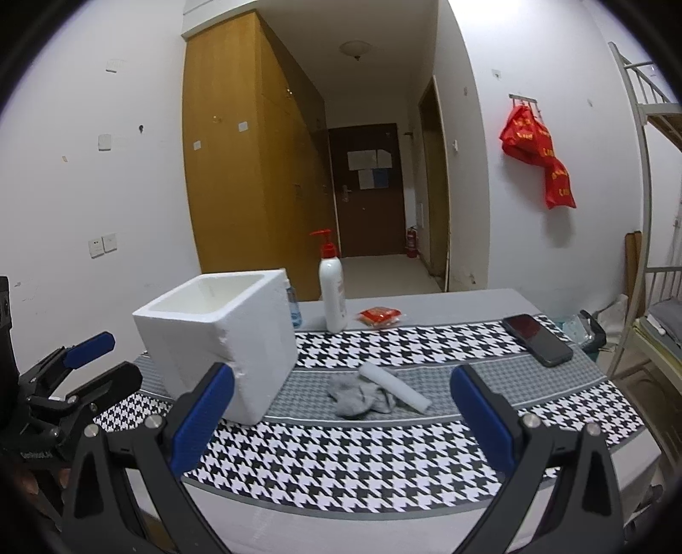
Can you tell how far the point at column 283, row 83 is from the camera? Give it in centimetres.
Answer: ~161.5 cm
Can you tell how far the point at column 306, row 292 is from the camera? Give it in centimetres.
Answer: ~225.8 cm
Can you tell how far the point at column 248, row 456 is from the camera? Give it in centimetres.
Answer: ~25.4 cm
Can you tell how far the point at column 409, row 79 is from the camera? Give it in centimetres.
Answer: ~249.3 cm
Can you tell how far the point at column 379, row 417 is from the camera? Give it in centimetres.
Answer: ~30.2 cm
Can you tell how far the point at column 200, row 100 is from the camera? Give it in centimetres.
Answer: ~121.7 cm
